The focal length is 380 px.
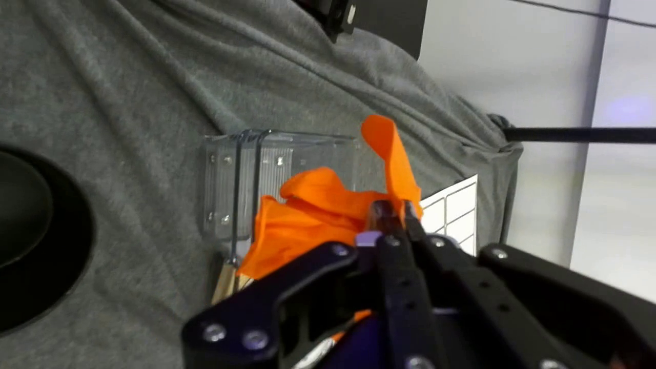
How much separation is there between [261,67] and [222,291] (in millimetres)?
194

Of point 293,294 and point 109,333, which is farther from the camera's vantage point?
point 109,333

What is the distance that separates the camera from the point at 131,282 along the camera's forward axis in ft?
0.91

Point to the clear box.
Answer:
(222, 179)

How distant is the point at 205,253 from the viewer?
31.5cm

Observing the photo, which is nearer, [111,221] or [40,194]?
[40,194]

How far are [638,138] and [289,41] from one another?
19.79 inches

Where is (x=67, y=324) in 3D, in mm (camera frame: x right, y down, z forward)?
(-176, 93, 255)

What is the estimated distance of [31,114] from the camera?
230mm

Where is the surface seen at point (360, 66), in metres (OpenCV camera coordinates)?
(0.035, -0.130, 0.410)

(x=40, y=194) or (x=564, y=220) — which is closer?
(x=40, y=194)

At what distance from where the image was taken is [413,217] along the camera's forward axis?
0.15 m

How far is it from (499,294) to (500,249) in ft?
0.10

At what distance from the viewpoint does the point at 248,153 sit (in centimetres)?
25.5

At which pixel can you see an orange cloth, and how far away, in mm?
[307, 225], 173 mm

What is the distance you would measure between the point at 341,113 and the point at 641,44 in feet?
1.99

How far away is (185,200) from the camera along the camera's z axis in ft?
0.99

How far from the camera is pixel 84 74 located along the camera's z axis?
0.799ft

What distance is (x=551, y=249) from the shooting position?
754 mm
